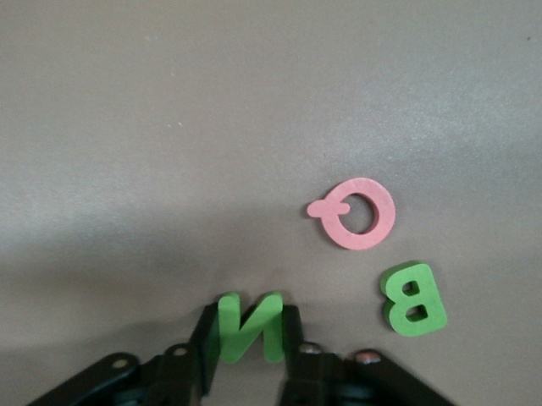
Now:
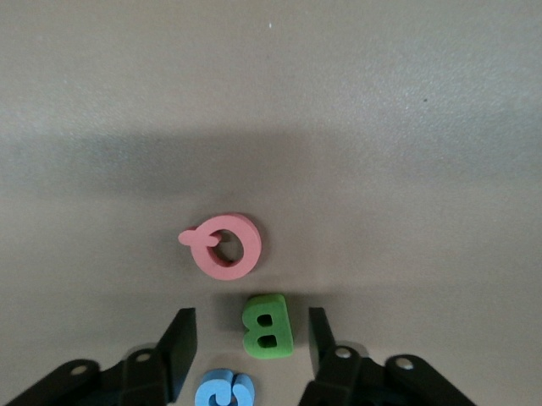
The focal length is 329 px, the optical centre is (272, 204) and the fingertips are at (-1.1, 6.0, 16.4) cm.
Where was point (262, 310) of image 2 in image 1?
[407, 276]
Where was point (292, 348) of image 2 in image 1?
[445, 317]
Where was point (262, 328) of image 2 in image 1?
[409, 298]
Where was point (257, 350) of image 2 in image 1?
[406, 326]
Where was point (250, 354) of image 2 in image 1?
[399, 332]
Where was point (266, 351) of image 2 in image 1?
[417, 325]
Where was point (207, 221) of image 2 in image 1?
[337, 187]
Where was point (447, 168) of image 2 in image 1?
out of view
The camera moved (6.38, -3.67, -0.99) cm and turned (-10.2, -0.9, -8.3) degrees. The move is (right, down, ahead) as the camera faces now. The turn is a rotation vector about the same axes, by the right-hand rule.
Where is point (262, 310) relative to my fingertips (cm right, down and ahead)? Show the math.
In image 1: (407, 276)
Lens distortion: small
With the camera's turn undone = (407, 276) rotated by (10.2, 0.9, 8.3) degrees = (402, 235)
Disparity in x = 402 - 262 = 140 px
Pixels from centre = 402 - 272 = 130 px
Depth = (focal length · move right - pixels from centre · move ahead) / disparity = (329 · 6.38 - 130 · (-0.99)) / 140 = (2099.02 - (-128.7)) / 140 = 2227.72 / 140 = 15.9 cm
Right of the camera = (x - centre x) · depth / focal length = (262 - 272) · 15.9 / 329 = -0.5 cm
Down from the camera = (y - centre y) · depth / focal length = (310 - 204) · 15.9 / 329 = 5.1 cm
Offset = (right, down, depth) - fingertips = (-0.5, 5.1, 15.9) - (-1.1, 6.0, 16.4) = (0.6, -0.9, -0.5) cm
Between the fingers? yes
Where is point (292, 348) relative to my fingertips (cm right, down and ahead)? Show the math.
In image 1: (445, 317)
Lens distortion: small
With the camera's turn undone = (445, 317) rotated by (10.2, 0.9, 8.3) degrees = (430, 278)
Disparity in x = 430 - 292 = 138 px
Pixels from centre = 430 - 272 = 158 px
Depth = (focal length · move right - pixels from centre · move ahead) / disparity = (329 · 6.38 - 158 · (-0.99)) / 138 = (2099.02 - (-156.42)) / 138 = 2255.44 / 138 = 16.3 cm
Right of the camera = (x - centre x) · depth / focal length = (292 - 272) · 16.3 / 329 = 1.0 cm
Down from the camera = (y - centre y) · depth / focal length = (348 - 204) · 16.3 / 329 = 7.1 cm
Offset = (right, down, depth) - fingertips = (1.0, 7.1, 16.3) - (-1.1, 6.0, 16.4) = (2.1, 1.1, -0.1) cm
Between the fingers? maybe
